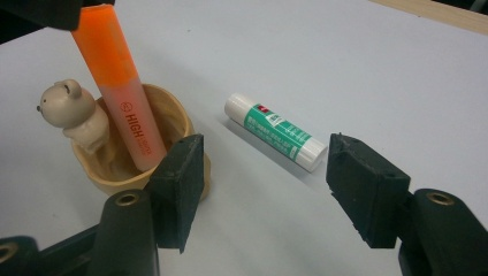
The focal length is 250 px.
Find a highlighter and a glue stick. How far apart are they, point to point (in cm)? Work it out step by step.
Highlighter: at (97, 35), depth ≈ 12.7 cm
Glue stick: at (276, 131), depth ≈ 20.4 cm
Gap in the image plane ≈ 11.3 cm
Depth gap = 20.4 - 12.7 = 7.7 cm
Total distance = √(gap in the image plane² + depth gap²) = √(11.3² + 7.7²) = 13.7 cm
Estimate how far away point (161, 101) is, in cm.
17.0
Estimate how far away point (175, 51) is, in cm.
32.3
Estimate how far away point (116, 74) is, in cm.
14.1
